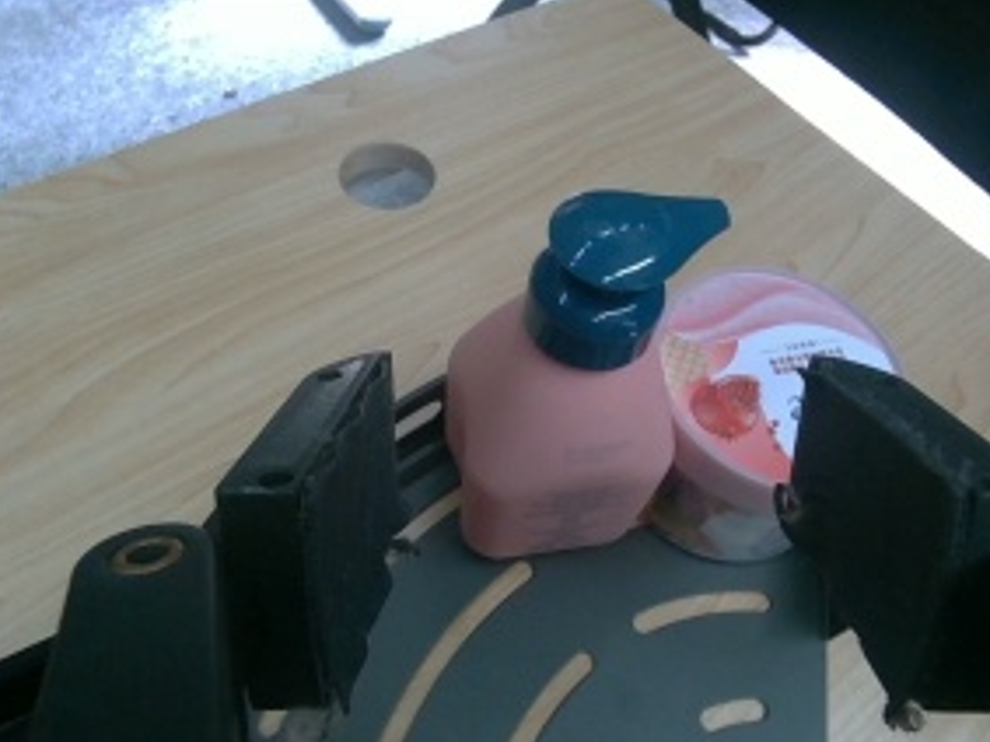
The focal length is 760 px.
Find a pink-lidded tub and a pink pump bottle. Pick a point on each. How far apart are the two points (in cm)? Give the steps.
Pink-lidded tub: at (753, 320), depth ≈ 28.0 cm
Pink pump bottle: at (557, 393), depth ≈ 21.5 cm
Offset across the image ≈ 7.9 cm
Depth offset = 28.0 - 21.5 = 6.5 cm
Distance = √(offset across the image² + depth offset²) = √(7.9² + 6.5²) = 10.2 cm
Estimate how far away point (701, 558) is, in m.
0.303
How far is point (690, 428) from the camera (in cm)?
25.2
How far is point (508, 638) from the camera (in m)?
0.277
